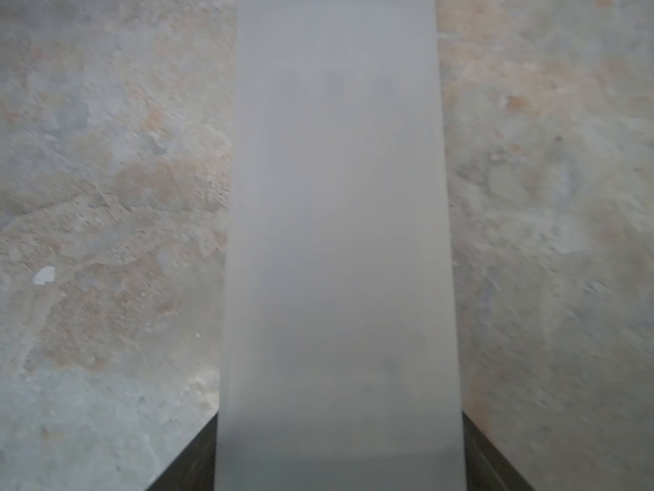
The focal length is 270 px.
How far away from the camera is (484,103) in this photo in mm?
116

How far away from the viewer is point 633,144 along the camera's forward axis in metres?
0.108

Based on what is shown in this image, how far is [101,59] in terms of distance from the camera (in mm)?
137

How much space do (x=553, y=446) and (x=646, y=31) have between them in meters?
0.166

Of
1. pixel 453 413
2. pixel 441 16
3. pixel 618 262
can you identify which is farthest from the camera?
pixel 441 16

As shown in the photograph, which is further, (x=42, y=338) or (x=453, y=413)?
(x=42, y=338)

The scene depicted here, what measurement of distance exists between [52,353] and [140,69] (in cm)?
12.1

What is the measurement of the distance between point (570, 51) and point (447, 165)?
73 mm

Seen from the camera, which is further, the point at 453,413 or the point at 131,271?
the point at 131,271

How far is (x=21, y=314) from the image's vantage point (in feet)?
0.395

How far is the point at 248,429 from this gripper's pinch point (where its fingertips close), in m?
0.033

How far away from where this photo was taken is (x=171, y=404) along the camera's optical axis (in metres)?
0.108

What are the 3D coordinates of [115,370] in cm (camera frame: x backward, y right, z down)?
(-11.3, -8.4, 4.6)

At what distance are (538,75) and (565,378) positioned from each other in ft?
0.382

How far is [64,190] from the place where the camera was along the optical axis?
0.128 metres

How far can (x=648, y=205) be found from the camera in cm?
10.3

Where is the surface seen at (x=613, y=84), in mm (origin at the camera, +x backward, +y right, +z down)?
(-112, 122, -64)

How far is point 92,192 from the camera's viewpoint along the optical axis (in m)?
0.127

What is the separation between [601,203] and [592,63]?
0.058 meters

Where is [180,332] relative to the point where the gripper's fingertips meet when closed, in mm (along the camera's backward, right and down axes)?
(-19, -65, -21)

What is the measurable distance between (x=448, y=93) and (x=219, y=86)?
102 mm

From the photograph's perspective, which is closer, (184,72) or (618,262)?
(618,262)

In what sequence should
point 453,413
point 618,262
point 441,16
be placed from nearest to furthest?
1. point 453,413
2. point 618,262
3. point 441,16

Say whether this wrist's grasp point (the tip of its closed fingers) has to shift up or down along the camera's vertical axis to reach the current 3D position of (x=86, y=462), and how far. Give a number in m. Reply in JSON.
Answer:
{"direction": "down", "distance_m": 0.024}

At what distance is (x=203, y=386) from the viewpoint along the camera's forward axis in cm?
10.8

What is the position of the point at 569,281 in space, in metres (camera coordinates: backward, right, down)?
(-0.102, 0.095, 0.013)

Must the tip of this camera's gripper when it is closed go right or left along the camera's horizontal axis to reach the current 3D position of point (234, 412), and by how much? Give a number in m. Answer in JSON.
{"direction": "left", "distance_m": 0.032}
